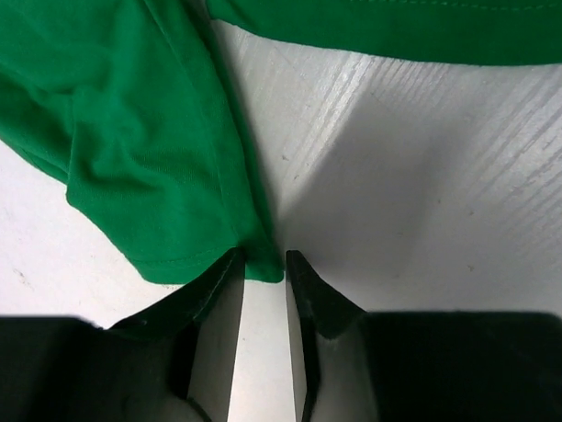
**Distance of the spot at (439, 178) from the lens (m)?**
0.113 meters

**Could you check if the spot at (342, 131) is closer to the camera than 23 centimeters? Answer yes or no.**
yes

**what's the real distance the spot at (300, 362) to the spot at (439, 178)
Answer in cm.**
7.0 centimeters

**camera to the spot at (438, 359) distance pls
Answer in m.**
0.033 meters

